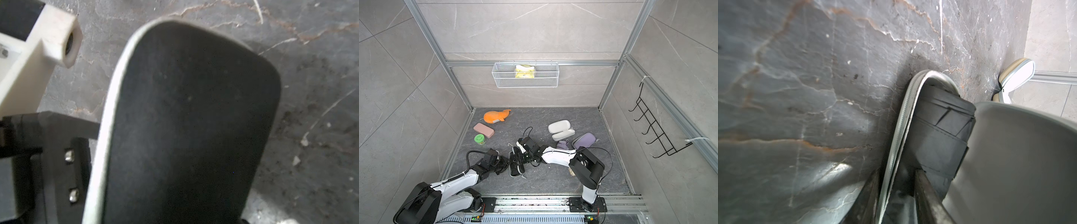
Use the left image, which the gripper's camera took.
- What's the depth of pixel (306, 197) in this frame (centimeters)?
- Approximately 11.8 cm.
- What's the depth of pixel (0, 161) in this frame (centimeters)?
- Approximately 8.1 cm.
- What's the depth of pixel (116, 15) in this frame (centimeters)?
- Approximately 22.2 cm.
